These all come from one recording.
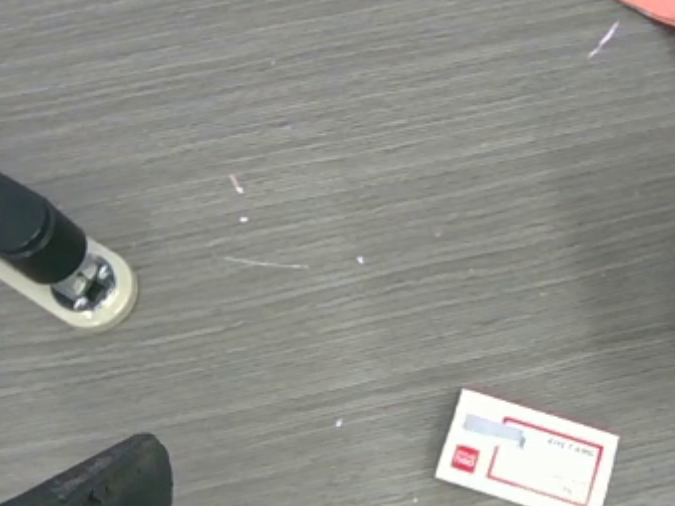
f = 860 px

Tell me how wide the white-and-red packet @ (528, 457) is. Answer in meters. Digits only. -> 0.038
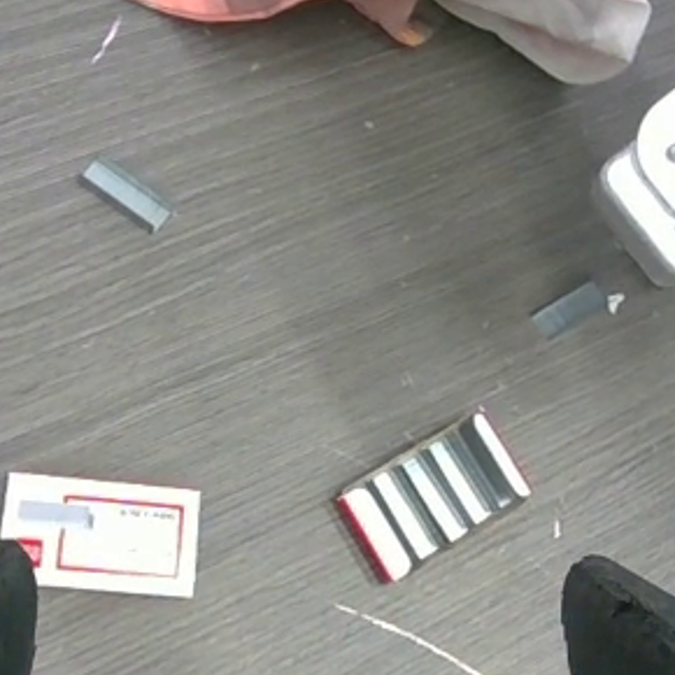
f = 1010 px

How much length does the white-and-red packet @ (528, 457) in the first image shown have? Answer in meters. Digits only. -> 0.068
